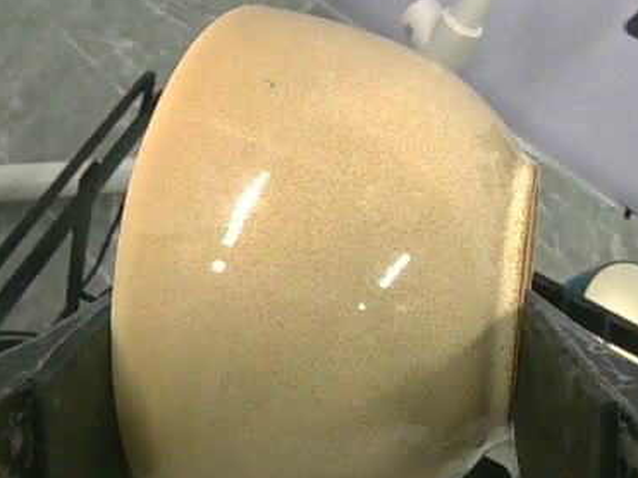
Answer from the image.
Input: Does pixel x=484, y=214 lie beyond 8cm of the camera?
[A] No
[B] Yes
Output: B
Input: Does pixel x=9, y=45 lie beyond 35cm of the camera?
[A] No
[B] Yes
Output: B
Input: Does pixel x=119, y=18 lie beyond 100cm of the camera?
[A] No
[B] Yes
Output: A
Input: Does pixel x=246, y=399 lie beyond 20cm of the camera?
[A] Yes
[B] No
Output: B
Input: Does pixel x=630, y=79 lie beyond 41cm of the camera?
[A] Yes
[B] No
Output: A
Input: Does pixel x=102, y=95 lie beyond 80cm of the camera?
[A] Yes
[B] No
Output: B
